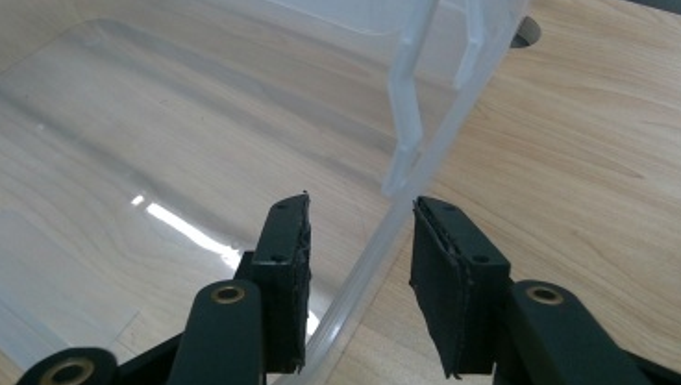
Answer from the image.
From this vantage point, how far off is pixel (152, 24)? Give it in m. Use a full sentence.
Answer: Looking through the camera, pixel (152, 24) is about 0.311m away.
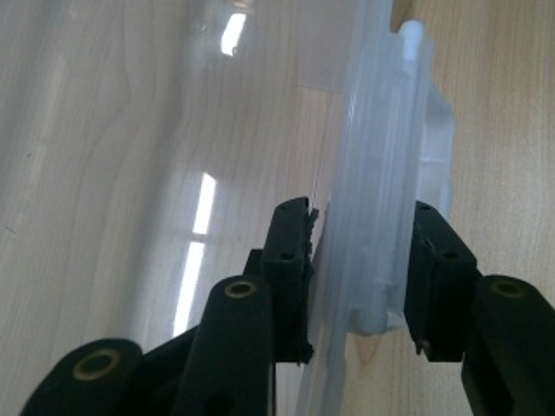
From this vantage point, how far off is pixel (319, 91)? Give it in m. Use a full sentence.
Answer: Looking through the camera, pixel (319, 91) is about 0.174m away.
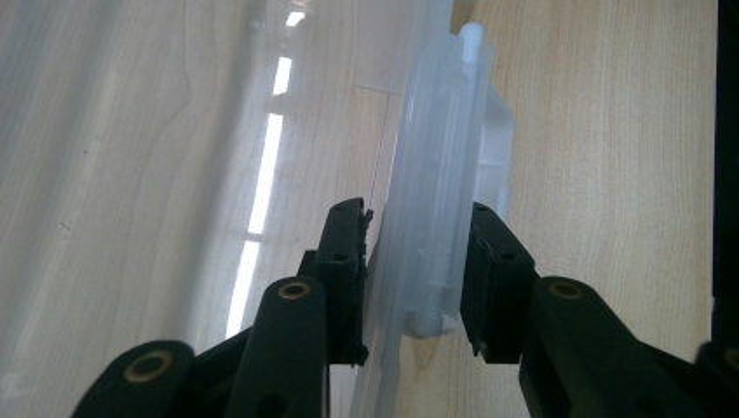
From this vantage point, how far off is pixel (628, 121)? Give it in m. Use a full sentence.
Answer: Looking through the camera, pixel (628, 121) is about 0.178m away.
